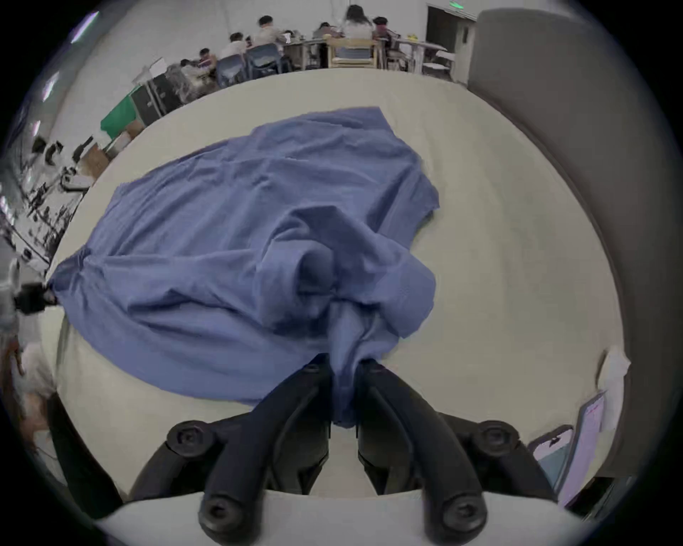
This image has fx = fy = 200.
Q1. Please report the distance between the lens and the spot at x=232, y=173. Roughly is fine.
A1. 10 inches.

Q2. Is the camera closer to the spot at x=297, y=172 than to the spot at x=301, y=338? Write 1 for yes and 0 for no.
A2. 0

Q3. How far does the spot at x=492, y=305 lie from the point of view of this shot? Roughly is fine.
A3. 6 inches.

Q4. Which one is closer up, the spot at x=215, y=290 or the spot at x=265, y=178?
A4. The spot at x=215, y=290.

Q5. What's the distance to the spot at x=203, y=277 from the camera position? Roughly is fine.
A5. 7 inches.

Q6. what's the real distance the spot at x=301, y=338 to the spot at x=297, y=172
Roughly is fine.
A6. 8 inches.

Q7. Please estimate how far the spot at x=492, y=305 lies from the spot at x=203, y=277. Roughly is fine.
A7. 11 inches.

